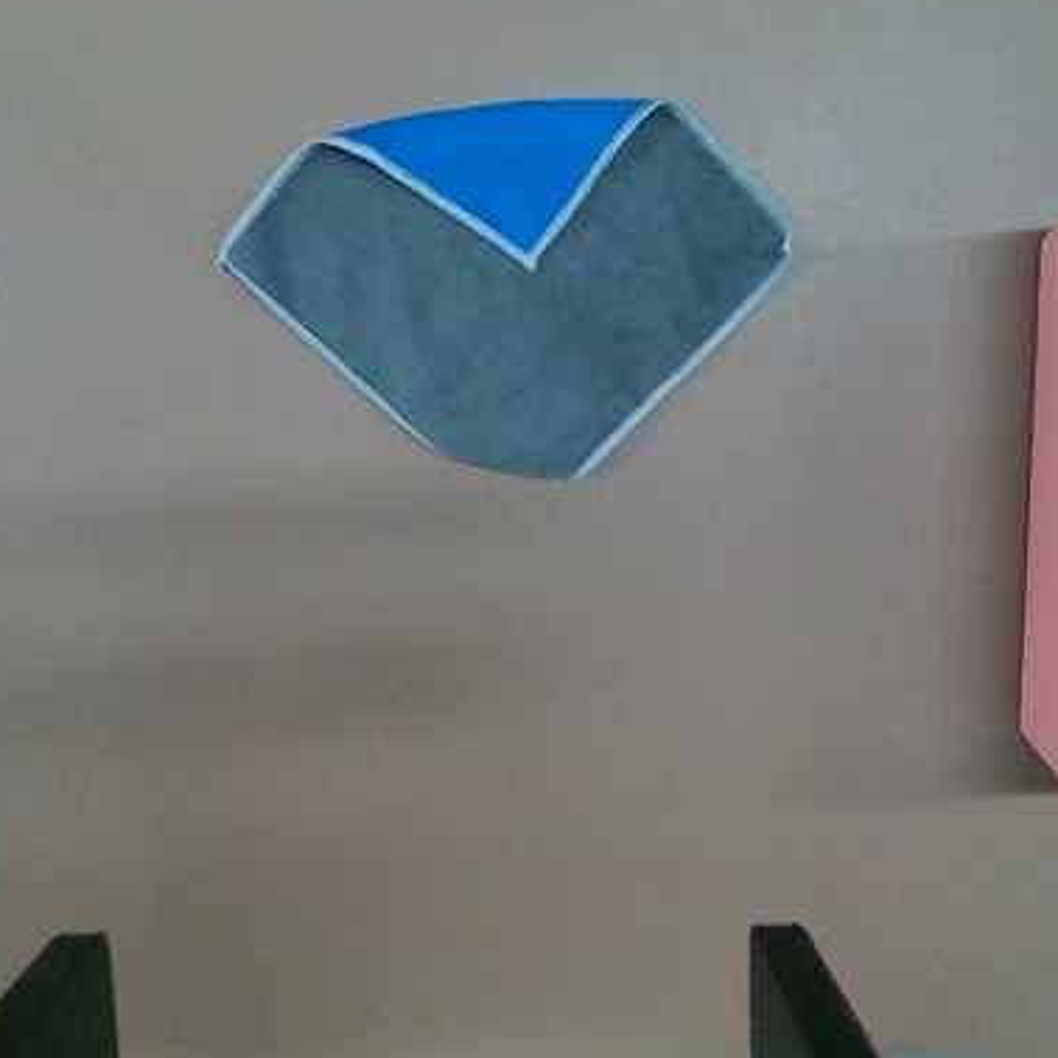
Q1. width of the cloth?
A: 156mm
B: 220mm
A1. B

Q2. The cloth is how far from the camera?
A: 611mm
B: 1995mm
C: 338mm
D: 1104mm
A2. A

